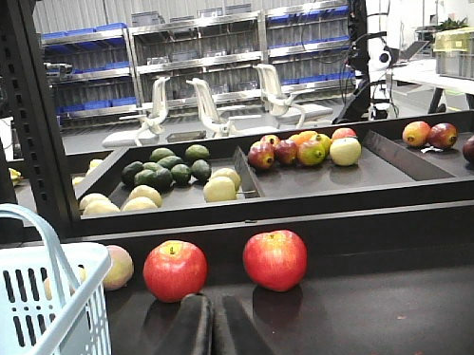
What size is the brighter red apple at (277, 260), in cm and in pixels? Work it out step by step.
True span ≈ 9.5 cm
Endpoints: (243, 260), (307, 260)
Span in the image = 307 - 243 = 64 px
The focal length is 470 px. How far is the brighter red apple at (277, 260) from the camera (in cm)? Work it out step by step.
Depth = focal length · true span / span in the image = 470 · 9.5 / 64 = 69.8 cm
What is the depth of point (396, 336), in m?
0.577
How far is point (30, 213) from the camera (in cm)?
41.7
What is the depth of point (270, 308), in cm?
67.1
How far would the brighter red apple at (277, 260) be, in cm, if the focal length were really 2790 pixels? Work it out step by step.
Depth = focal length · true span / span in the image = 2790 · 9.5 / 64 = 414.1 cm
